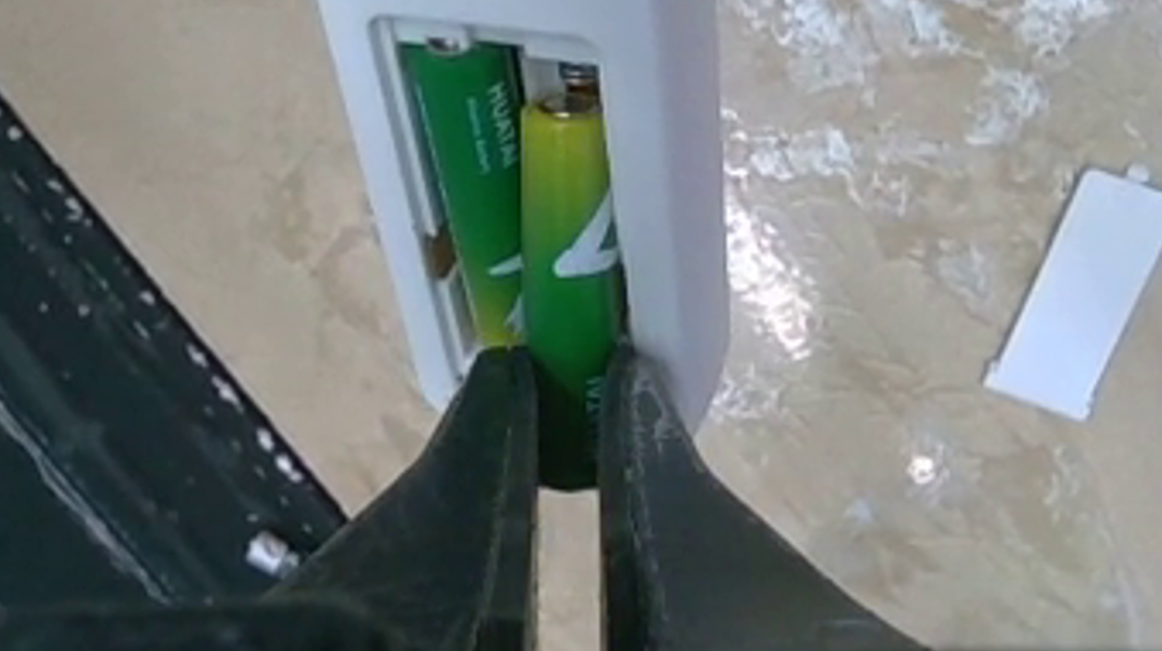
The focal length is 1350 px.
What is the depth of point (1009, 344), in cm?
33.3
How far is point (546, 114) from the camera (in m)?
0.129
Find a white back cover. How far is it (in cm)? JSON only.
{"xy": [1081, 292], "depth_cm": 32.6}
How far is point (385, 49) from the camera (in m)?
0.132
